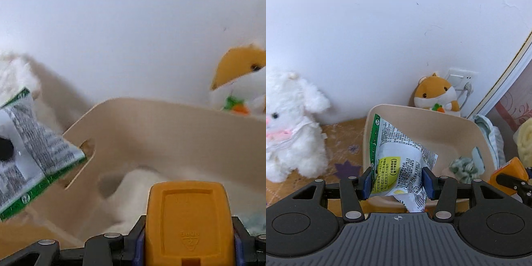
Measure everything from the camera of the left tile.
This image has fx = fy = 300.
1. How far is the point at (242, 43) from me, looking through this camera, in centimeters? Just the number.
38.7
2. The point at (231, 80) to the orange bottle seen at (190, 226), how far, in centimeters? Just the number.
27.5
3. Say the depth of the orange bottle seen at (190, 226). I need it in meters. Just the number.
0.106
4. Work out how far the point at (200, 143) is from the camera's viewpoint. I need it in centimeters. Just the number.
37.6
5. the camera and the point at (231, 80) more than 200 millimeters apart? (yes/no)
yes
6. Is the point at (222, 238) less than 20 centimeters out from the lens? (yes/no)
yes
